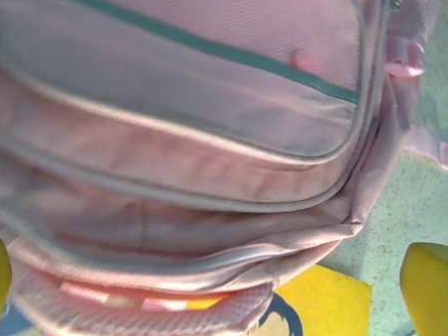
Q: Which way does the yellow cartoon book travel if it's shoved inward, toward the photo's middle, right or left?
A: left
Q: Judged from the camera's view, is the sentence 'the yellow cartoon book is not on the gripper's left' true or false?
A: true
